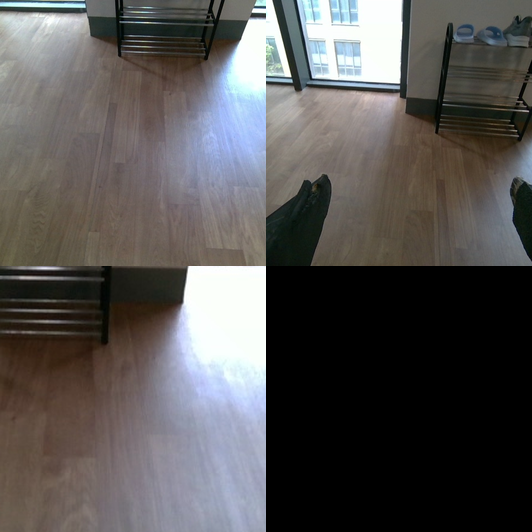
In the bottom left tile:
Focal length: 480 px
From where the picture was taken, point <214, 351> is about 126.4 cm away.
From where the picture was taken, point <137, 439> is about 99.4 cm away.
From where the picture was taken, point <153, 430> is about 102.0 cm away.
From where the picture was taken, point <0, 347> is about 119.4 cm away.
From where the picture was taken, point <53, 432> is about 98.5 cm away.
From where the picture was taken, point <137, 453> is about 96.8 cm away.
